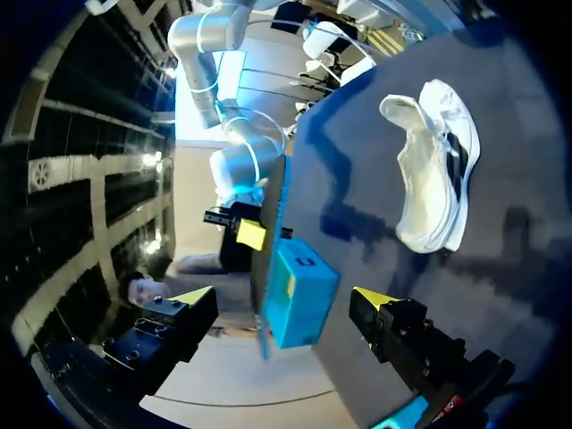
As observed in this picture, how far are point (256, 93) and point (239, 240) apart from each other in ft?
7.373

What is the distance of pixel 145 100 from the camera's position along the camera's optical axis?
3167 millimetres

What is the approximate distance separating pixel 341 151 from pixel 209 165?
6.672 feet

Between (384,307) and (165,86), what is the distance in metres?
6.446

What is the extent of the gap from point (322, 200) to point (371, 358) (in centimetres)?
54.4

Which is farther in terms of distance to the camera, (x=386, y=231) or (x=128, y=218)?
(x=128, y=218)

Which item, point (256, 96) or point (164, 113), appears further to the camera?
point (164, 113)

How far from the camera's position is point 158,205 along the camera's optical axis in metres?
5.125

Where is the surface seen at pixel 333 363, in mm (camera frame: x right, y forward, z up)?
(156, 454, -455)

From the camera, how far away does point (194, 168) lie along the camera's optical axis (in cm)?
216.5

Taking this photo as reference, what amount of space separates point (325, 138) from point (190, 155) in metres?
2.006

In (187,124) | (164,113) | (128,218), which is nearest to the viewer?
(187,124)

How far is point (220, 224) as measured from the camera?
25.9 centimetres

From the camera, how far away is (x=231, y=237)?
278mm

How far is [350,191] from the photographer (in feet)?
1.700

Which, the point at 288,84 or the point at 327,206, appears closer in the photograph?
the point at 327,206

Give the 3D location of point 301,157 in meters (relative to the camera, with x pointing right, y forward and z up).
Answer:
(0.087, 0.927, 0.312)

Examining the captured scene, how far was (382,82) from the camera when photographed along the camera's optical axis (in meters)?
0.360

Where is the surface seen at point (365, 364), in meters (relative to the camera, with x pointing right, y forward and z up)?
(0.201, 0.336, -0.362)

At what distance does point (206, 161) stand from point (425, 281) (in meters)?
2.428

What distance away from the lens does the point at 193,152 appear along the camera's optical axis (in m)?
2.082

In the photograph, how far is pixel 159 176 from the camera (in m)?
4.897

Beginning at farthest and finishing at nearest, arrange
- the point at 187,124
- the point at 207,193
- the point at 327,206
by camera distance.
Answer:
the point at 207,193, the point at 187,124, the point at 327,206
